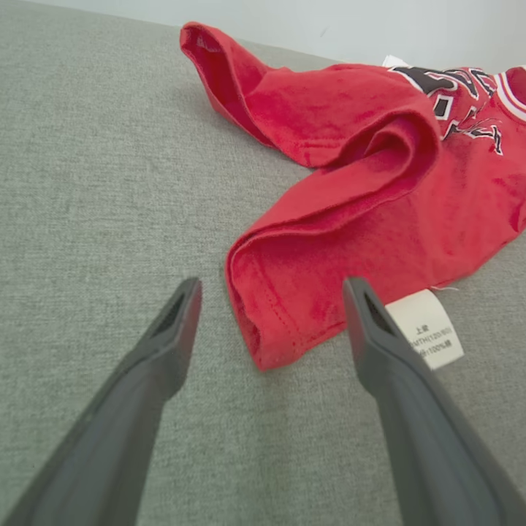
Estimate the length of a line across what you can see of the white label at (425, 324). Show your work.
Actual span: about 3.3 cm
Edge pixels: (407, 296), (451, 362)
Span in pixels = sqrt((451 - 407)^2 + (362 - 296)^2) = 79 px
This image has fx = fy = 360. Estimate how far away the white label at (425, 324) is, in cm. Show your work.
Depth = focal length * actual span / span in pixels = 360 * 3.3 / 79 = 15.0 cm
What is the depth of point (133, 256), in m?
0.132
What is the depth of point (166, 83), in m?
0.222
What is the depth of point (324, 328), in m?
0.139
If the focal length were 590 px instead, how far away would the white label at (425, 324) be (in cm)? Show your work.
Depth = focal length * actual span / span in pixels = 590 * 3.3 / 79 = 24.6 cm
